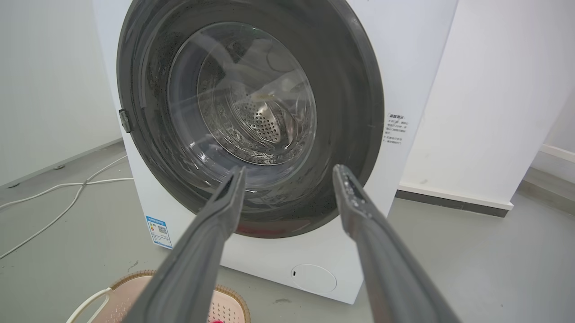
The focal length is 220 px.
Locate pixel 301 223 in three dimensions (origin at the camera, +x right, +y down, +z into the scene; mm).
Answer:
(31, 122, 424)

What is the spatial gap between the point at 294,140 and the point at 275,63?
0.470 feet

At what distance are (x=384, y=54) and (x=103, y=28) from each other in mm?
518

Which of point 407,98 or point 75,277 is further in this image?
point 75,277

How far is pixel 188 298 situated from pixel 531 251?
120.6 centimetres

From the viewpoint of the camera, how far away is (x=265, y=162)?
0.484 m

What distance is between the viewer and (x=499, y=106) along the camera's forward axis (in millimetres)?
762

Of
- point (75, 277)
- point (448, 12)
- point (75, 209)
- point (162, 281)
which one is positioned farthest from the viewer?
point (75, 209)

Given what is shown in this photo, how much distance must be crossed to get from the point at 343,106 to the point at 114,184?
117.0cm

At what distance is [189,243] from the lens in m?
0.075

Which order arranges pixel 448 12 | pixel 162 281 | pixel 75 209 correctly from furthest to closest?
pixel 75 209
pixel 448 12
pixel 162 281

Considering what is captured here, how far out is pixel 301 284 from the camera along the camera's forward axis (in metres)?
0.585

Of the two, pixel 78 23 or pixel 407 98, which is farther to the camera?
pixel 78 23

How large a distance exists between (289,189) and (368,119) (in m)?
0.201

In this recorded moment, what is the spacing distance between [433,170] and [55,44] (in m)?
1.695

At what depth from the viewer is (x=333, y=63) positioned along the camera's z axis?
300mm

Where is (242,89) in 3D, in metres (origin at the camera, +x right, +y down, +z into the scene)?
(-0.086, -0.139, 0.445)

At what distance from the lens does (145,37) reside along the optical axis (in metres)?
0.379

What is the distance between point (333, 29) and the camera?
280mm

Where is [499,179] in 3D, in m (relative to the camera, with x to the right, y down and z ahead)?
(0.872, 0.082, 0.869)

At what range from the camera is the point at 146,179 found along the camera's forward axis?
0.572 meters

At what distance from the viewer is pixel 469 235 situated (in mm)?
838

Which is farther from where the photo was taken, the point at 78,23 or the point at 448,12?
the point at 78,23
